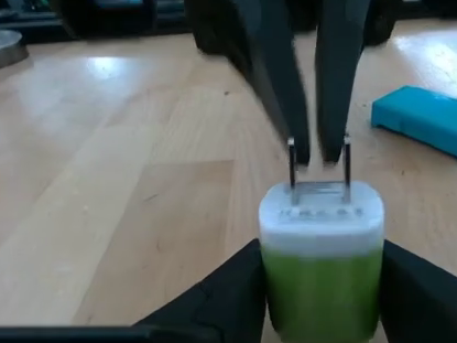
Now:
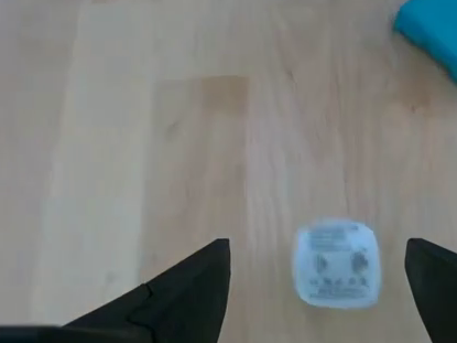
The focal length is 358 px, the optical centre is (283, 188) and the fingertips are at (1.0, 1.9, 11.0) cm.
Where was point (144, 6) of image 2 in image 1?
[151, 125]
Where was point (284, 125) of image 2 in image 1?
[270, 189]
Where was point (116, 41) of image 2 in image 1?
[118, 145]
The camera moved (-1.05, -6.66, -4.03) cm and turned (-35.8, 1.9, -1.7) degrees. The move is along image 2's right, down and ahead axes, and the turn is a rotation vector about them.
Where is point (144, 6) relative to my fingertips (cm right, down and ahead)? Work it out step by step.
Match in image 1: (151, 125)
Lens distortion: small
Corrected for the turn = (151, 125) rotated by (35.8, -1.9, 1.7) degrees = (85, -191)
Parallax in y = -191 - 6 = -197 px
Pixels from centre = -191 - 188 = -379 px
Depth = (focal length * move down - pixels from centre * move ahead) / parallax = (358 * (-6.66) - (-379) * (-4.03)) / (-197) = (-2384.28 - 1527.37) / (-197) = -3911.65 / (-197) = 19.9 cm
Right of the camera ≈ -7.8 cm
Down from the camera ≈ -10.3 cm
Offset = (right, down, depth) - fingertips = (-7.8, -10.3, 19.9) - (1.0, 1.9, 11.0) = (-8.8, -12.2, 8.9) cm
Would the fingertips close on that exact spot? no
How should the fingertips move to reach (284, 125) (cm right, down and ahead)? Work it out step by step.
Match in image 1: (270, 189)
Lens distortion: small
Corrected for the turn = (270, 189) rotated by (35.8, -1.9, 1.7) degrees = (257, -70)
Parallax in y = -70 - 125 = -195 px
Pixels from centre = -70 - 188 = -258 px
Depth = (focal length * move down - pixels from centre * move ahead) / parallax = (358 * (-6.66) - (-258) * (-4.03)) / (-195) = (-2384.28 - 1039.74) / (-195) = -3424.02 / (-195) = 17.6 cm
Right of the camera = (x - centre x) * depth / focal length = (284 - 283) * 17.6 / 358 = 0.0 cm
Down from the camera = (y - centre y) * depth / focal length = (125 - 188) * 17.6 / 358 = -3.1 cm
Offset = (right, down, depth) - fingertips = (0.0, -3.1, 17.6) - (1.0, 1.9, 11.0) = (-1.0, -5.0, 6.6) cm
Would the fingertips close on that exact spot? no
